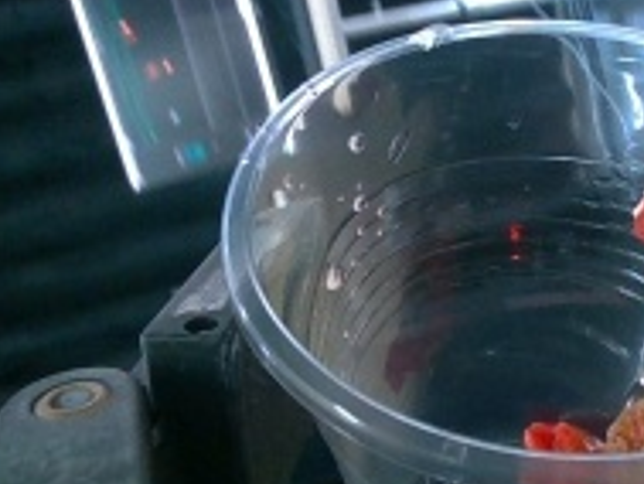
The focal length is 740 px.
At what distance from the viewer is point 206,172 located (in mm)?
1814

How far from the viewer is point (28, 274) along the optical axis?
2.19 m

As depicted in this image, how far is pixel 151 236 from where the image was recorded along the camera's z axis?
216.4 centimetres

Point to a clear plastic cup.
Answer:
(567, 318)

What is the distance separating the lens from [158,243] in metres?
2.17

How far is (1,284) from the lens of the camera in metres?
2.20

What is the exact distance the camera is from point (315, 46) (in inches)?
58.32

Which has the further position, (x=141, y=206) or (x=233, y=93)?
(x=141, y=206)

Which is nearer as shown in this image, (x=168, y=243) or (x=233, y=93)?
(x=233, y=93)

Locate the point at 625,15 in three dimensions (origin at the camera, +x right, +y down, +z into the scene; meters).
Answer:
(0.757, -0.572, 1.746)

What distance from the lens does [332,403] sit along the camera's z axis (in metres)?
0.07

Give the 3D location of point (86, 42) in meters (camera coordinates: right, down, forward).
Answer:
(-0.512, -0.447, 1.781)

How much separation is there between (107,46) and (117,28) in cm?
4.5

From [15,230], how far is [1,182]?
130mm

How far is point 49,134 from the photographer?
6.874 feet

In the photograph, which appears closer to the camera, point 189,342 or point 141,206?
point 189,342
